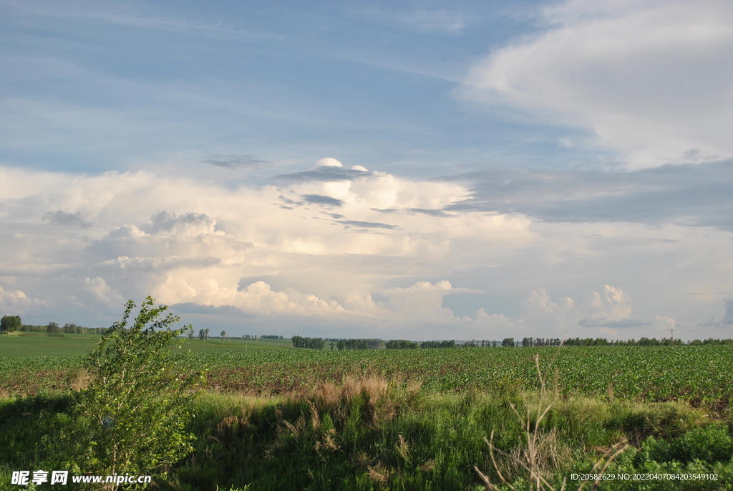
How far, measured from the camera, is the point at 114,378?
11.5 metres

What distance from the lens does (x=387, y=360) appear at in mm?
51000

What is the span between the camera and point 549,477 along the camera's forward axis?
9.60 m

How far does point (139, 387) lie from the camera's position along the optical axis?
464 inches

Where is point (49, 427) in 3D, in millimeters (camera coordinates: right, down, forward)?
(-13712, 7853, 21094)

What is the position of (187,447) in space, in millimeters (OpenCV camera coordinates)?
(-5258, 5919, 14320)

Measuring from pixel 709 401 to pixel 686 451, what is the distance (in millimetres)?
12729

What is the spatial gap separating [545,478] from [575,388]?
18476mm

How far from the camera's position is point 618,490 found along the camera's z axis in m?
8.28

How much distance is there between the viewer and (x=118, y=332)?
1227cm

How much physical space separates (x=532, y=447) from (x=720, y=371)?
36187 millimetres

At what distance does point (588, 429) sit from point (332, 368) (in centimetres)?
3145

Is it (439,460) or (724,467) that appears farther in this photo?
(439,460)

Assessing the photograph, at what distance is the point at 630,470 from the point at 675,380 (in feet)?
72.9

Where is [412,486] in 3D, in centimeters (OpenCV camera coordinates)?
(114, 596, 1209)

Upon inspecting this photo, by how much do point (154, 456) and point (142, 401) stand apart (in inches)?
60.4

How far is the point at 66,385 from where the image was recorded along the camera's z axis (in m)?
13.0

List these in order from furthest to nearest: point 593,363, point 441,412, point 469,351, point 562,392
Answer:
point 469,351 → point 593,363 → point 562,392 → point 441,412

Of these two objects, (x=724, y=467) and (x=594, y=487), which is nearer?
(x=594, y=487)

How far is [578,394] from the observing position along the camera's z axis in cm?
2123

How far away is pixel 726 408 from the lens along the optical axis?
19328 mm

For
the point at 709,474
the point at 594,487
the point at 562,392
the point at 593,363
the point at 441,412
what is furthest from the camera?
the point at 593,363

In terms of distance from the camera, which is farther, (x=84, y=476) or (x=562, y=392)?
(x=562, y=392)
